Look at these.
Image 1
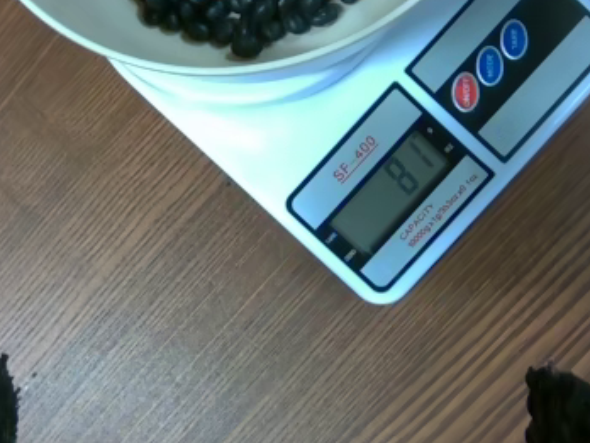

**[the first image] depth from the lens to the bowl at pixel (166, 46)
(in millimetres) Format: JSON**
{"estimate_mm": 202}

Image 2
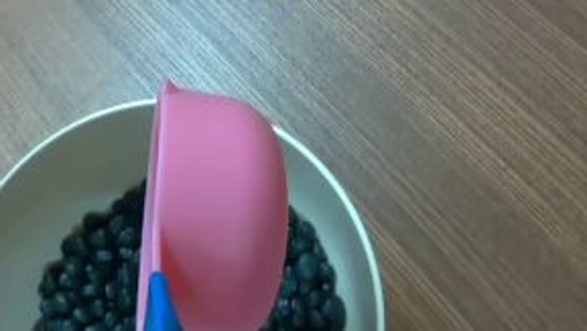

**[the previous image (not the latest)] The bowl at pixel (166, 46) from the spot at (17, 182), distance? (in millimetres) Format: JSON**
{"estimate_mm": 111}

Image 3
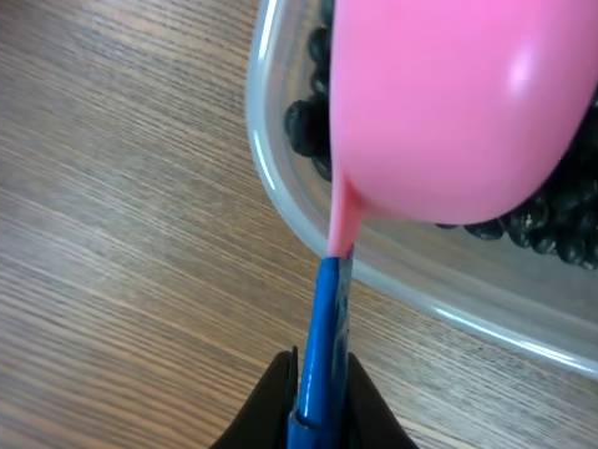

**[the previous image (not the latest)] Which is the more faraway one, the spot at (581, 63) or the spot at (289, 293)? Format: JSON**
{"estimate": "spot at (581, 63)"}

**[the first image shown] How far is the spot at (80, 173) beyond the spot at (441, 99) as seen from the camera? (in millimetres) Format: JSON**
{"estimate_mm": 34}

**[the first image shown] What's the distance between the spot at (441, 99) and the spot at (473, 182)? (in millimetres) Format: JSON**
{"estimate_mm": 36}

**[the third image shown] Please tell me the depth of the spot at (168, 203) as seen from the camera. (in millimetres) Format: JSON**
{"estimate_mm": 179}

